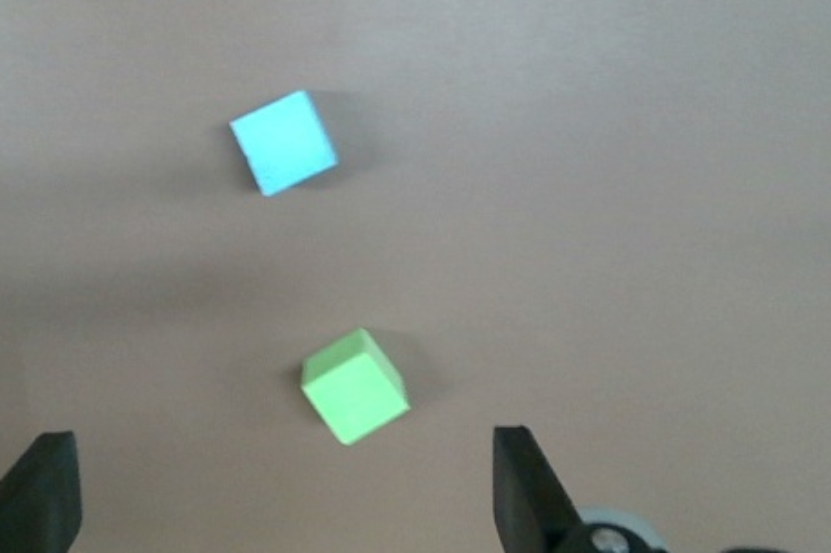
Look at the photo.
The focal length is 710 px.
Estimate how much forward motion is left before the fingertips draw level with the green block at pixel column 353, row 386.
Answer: around 0.37 m
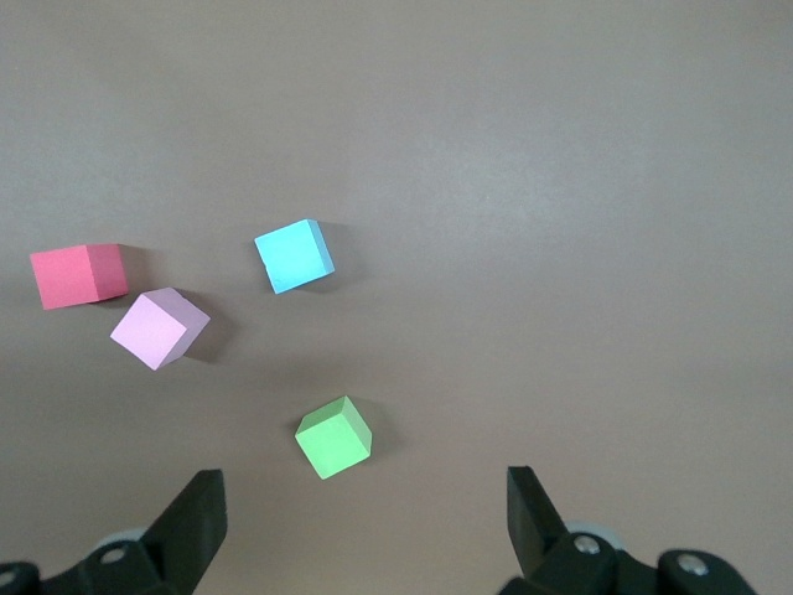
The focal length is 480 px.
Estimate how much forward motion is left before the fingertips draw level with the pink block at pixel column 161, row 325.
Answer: around 0.34 m
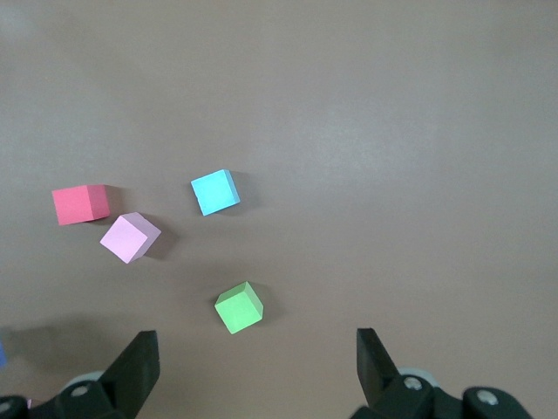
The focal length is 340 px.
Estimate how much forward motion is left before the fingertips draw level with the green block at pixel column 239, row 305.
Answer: around 0.40 m
